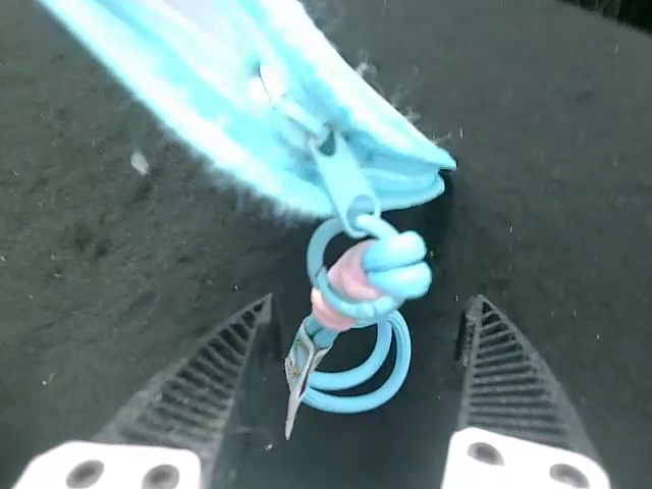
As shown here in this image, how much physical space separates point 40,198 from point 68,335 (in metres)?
0.08

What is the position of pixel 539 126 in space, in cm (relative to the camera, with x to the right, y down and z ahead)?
(12.0, -6.9, 27.1)

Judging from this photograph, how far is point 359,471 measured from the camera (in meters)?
0.17

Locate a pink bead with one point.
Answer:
[356,295]

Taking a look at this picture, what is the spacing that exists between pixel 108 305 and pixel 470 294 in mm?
158

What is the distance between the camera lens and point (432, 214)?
0.23m

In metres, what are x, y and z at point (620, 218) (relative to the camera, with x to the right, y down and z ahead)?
(0.146, -0.013, 0.236)

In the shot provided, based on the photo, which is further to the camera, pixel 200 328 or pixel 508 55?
pixel 508 55

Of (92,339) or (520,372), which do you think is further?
(92,339)

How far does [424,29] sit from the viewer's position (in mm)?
319

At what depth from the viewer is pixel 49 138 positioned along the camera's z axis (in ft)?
0.81

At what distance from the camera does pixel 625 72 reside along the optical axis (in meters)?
0.30

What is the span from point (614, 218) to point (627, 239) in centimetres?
1.3

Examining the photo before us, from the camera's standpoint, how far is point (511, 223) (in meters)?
0.23

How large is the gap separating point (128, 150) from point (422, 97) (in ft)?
0.56

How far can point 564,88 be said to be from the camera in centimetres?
29.2

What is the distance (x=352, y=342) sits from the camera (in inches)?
7.52

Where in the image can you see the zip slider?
(341, 178)

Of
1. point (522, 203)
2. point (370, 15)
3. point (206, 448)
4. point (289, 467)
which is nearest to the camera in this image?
point (206, 448)
